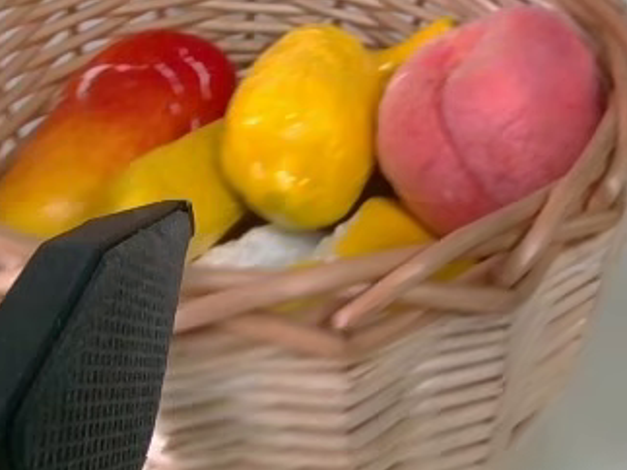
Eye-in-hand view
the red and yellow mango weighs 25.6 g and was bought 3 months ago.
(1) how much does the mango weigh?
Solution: 25.6 g
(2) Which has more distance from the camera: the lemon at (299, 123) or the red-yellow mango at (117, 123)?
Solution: The red-yellow mango is deeper.
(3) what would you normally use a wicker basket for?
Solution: it's normally used for holding or carrying things.
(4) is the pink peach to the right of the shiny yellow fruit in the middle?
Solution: yes, it is
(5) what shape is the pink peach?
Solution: roughly round
